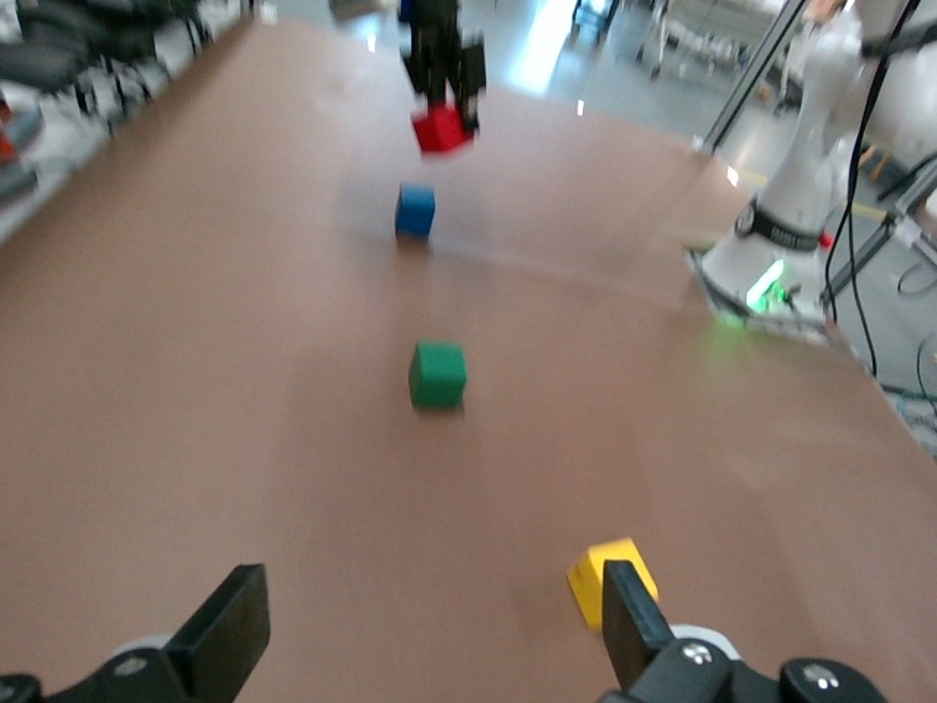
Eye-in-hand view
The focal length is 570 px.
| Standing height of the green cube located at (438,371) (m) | 0.051 |
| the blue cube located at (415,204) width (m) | 0.051 |
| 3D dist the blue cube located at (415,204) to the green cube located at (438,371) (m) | 0.308 |
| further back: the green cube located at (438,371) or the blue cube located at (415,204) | blue cube |
